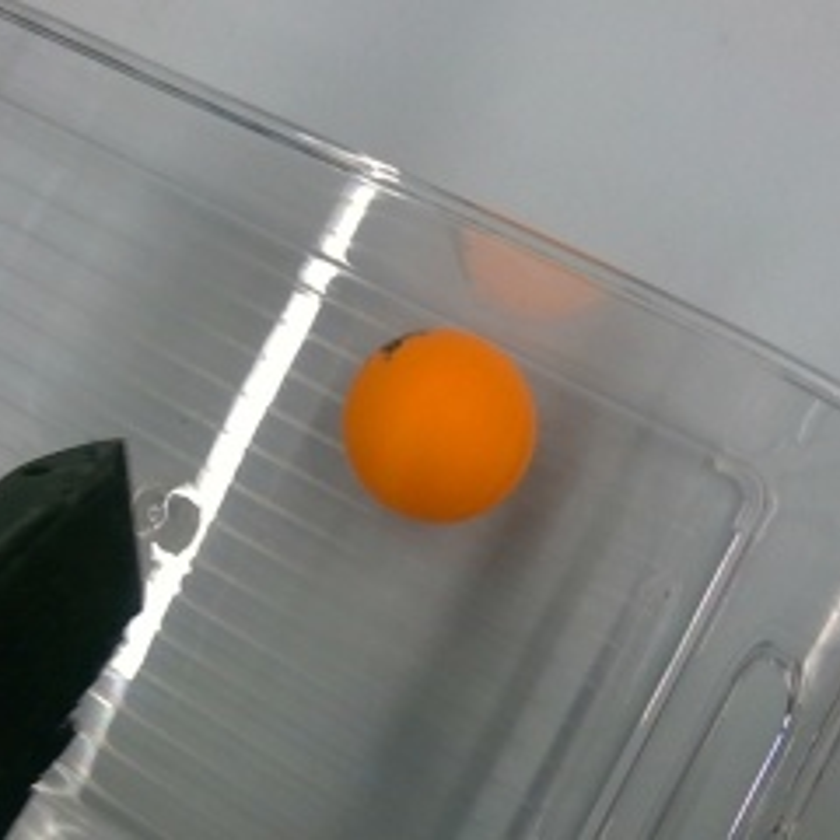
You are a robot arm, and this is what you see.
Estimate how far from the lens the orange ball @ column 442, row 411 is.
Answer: Looks like 14.7cm.
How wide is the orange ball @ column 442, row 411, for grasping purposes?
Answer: 3.8cm wide.
